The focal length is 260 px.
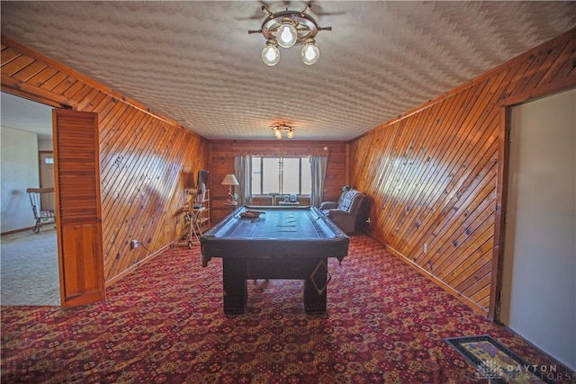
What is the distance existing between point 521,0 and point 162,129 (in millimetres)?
4864

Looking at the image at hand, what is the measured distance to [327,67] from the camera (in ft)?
8.21

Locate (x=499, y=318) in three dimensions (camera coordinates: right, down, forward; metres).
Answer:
(2.01, 1.20, 2.51)

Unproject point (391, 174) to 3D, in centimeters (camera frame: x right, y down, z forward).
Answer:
(194, -32, 498)

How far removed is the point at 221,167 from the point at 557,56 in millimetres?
6918

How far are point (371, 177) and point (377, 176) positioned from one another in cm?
36

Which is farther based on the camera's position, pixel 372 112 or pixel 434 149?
pixel 372 112

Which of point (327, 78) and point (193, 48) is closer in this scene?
point (193, 48)

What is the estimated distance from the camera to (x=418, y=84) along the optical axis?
2982mm

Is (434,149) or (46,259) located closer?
(434,149)

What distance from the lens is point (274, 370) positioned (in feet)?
6.39

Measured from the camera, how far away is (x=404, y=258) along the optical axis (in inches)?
171

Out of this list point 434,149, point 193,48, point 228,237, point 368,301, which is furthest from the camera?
point 434,149

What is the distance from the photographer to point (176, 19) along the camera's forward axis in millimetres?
1720

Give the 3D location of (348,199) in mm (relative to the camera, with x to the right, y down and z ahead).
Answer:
(1451, 172, 6324)

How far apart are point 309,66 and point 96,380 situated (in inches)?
117

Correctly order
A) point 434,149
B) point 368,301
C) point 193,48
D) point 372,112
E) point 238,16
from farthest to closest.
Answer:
point 372,112
point 434,149
point 368,301
point 193,48
point 238,16

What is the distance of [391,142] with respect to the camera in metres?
5.02

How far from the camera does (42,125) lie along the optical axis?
589 cm

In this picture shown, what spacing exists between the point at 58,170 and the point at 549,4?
13.6 feet

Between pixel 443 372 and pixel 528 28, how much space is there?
249cm

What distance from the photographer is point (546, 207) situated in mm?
2100

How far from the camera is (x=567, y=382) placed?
1827 mm
